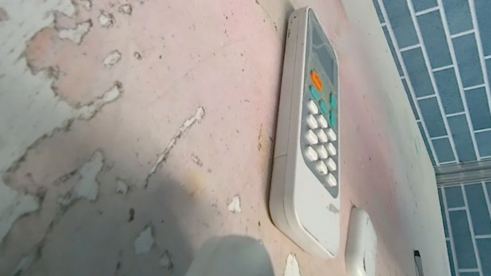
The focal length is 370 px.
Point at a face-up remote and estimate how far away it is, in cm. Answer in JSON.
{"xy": [305, 182], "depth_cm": 17.5}
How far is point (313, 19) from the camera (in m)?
0.24
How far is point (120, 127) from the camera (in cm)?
10.9
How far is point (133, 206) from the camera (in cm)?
10.7
